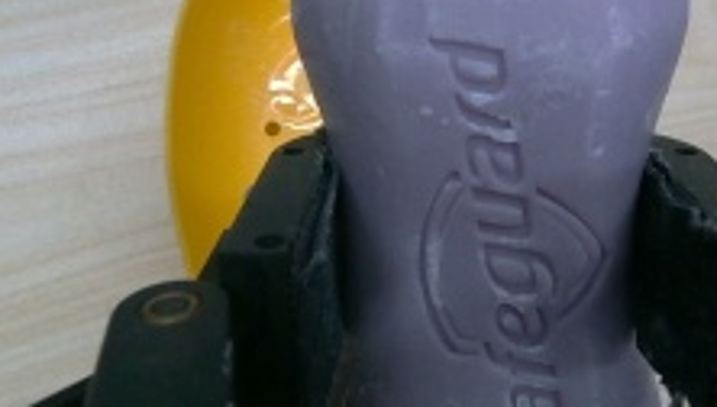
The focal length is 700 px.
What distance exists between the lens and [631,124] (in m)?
0.075

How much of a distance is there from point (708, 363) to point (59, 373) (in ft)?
0.584

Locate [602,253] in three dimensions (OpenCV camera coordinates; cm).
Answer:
(2.8, 0.6, 7.8)

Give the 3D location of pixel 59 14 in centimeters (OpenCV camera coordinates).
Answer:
(-8.5, -5.5, 20.5)

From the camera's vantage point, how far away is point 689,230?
0.072 m

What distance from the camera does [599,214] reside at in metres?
0.077

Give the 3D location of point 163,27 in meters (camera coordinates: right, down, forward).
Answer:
(-0.057, -0.052, 0.208)

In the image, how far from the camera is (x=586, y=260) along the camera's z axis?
77 mm

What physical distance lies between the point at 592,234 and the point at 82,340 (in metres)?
0.165

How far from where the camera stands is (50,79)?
205 millimetres

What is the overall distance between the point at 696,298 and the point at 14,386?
0.606 ft

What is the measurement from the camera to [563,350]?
7.7cm

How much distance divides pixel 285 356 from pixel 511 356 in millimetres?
24

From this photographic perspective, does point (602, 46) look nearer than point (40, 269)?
Yes

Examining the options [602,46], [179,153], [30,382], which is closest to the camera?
[602,46]

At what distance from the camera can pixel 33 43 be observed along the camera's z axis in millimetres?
205

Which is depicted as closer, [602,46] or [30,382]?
[602,46]

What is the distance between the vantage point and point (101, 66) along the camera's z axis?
206 mm

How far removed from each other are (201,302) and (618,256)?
4.6 centimetres

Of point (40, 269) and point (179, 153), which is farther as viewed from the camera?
point (40, 269)

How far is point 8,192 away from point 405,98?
164 millimetres

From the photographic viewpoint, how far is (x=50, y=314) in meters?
0.203

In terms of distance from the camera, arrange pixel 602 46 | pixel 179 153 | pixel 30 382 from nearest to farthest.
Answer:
pixel 602 46 → pixel 179 153 → pixel 30 382
